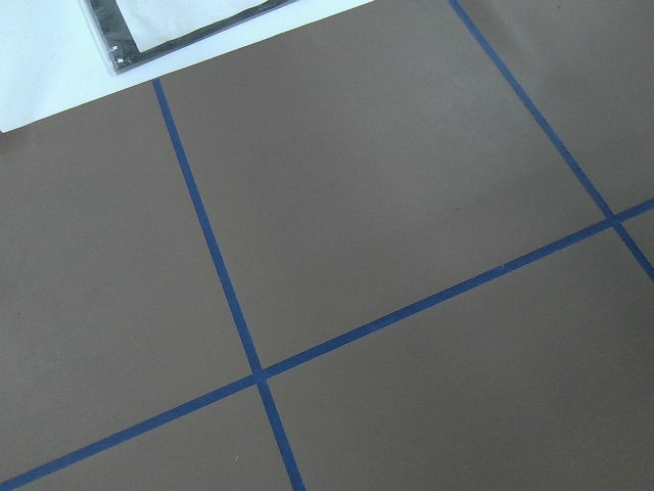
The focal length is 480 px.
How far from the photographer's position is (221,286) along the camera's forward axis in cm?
49.4

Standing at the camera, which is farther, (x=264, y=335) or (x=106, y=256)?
(x=106, y=256)

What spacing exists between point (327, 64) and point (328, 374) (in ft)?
1.251

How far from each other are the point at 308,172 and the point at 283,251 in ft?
0.326

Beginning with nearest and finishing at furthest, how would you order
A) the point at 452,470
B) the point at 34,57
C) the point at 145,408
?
the point at 452,470 → the point at 145,408 → the point at 34,57

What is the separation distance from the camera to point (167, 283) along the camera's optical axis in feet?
1.632

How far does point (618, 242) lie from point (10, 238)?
654mm

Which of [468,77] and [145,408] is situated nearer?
[145,408]

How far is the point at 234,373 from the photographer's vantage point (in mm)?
459

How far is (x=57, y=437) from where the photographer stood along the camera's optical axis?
0.444m

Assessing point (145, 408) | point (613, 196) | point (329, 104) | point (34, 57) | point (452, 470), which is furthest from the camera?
point (34, 57)

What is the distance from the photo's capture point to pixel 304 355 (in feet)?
1.518

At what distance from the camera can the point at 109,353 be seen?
0.472m

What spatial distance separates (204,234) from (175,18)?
386 mm

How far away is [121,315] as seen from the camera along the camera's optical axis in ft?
1.597

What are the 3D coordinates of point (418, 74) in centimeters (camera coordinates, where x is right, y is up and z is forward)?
(11.2, 21.5, 58.8)

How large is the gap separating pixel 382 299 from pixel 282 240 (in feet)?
0.405

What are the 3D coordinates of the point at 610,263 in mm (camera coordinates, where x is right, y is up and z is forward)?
(288, -15, 483)

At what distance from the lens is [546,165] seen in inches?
20.85

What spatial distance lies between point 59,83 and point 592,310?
76.8cm

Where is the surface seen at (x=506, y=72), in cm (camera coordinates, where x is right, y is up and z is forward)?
(21.9, 21.6, 58.3)

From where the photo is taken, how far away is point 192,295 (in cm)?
49.2

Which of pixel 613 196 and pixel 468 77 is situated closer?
pixel 613 196
